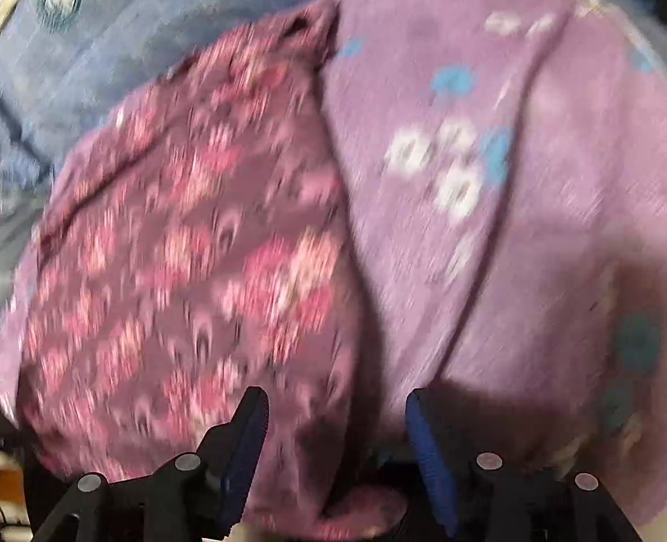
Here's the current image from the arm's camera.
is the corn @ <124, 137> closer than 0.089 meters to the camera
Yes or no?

corn not found

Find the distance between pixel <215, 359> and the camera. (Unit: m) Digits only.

0.163

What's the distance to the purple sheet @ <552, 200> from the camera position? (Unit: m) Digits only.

0.119

